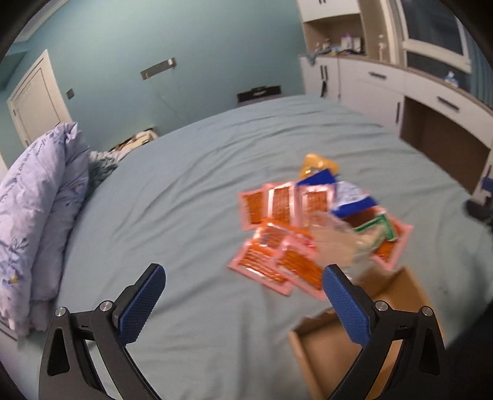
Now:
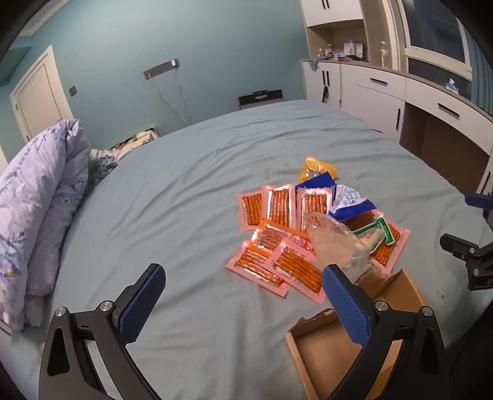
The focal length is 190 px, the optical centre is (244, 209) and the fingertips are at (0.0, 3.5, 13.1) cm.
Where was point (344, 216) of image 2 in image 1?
[345, 213]
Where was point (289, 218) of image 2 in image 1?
[291, 216]
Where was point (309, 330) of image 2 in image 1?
[313, 328]
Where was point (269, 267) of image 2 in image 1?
[272, 266]
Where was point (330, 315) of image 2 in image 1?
[332, 314]
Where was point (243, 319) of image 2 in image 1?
[247, 318]
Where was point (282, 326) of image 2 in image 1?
[286, 324]
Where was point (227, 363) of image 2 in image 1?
[232, 362]
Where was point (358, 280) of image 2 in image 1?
[360, 278]
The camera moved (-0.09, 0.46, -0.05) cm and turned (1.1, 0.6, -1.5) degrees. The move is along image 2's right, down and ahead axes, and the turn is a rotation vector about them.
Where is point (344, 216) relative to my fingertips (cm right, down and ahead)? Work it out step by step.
In image 1: (345, 213)
Lens distortion: too large to triangulate
Estimated depth ≈ 27.7 cm
Right of the camera ≈ 16.1 cm
Down from the camera ≈ 1.2 cm
From the fingertips = (right, down, depth) − fingertips = (16.1, 1.2, 27.7) − (0.0, 3.5, 13.1) = (16.1, -2.3, 14.6) cm
Is that point where the fingertips would close? no
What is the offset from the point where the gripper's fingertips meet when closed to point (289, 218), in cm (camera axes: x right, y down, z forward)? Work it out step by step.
In image 1: (291, 216)
Lens distortion: small
With the camera's turn undone = (291, 216) rotated by (-1.1, -0.6, 1.5) degrees = (289, 221)
Shift in y = 221 − 218 = 3 px, too small to triangulate
Estimated depth ≈ 34.8 cm
Right of the camera ≈ 8.4 cm
Down from the camera ≈ 1.8 cm
From the fingertips = (right, down, depth) − fingertips = (8.4, 1.8, 34.8) − (0.0, 3.5, 13.1) = (8.4, -1.7, 21.7) cm
Is that point where the fingertips would close? no
